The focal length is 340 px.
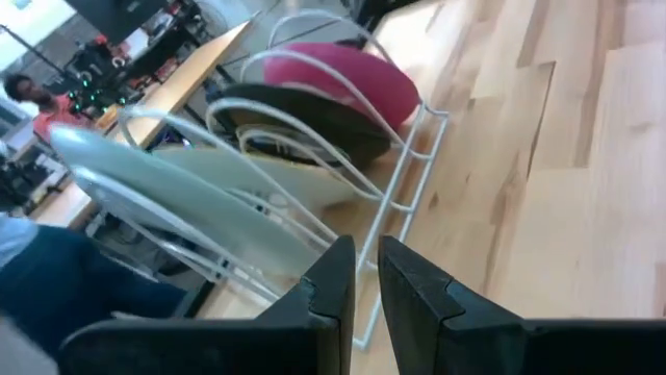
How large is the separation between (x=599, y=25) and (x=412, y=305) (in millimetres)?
459

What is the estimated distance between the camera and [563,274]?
0.25 m

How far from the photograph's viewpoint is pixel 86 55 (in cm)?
279.5

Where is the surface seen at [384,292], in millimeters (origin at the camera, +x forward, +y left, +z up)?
(93, -13, -28)

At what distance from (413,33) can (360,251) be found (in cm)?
43.9

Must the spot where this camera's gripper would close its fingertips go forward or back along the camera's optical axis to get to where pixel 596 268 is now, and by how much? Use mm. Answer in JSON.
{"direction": "forward", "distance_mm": 127}

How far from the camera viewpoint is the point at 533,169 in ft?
1.02

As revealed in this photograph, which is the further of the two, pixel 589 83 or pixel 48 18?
pixel 48 18

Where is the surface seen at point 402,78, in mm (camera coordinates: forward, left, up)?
(360, -71, 120)

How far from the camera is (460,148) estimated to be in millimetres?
378

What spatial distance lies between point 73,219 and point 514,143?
5.448ft

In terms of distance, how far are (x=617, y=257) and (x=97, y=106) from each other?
3.05 m

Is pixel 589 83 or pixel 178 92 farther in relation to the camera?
pixel 178 92

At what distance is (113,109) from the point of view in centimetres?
235.9

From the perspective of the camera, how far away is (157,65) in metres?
2.58

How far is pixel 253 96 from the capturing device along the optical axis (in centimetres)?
30.0

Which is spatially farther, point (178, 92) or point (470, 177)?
point (178, 92)

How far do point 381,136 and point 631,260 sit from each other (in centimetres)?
22.3

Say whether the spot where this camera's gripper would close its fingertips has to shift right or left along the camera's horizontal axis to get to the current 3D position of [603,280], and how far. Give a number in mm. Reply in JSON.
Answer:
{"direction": "right", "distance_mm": 174}

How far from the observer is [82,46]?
2861 millimetres

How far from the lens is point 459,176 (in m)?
0.35

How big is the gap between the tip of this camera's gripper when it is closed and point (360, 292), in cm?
23.9

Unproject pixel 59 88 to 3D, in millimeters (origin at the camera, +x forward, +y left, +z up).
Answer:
(2636, 2183, 814)

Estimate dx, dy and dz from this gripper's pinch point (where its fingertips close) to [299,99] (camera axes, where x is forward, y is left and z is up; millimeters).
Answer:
(188, 43, 100)

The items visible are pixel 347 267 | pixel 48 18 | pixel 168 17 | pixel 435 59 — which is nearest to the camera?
pixel 347 267

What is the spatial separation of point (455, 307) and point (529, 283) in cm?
23.6

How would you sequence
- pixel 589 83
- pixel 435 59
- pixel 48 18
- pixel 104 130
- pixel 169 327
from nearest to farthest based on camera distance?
pixel 169 327 < pixel 589 83 < pixel 435 59 < pixel 104 130 < pixel 48 18
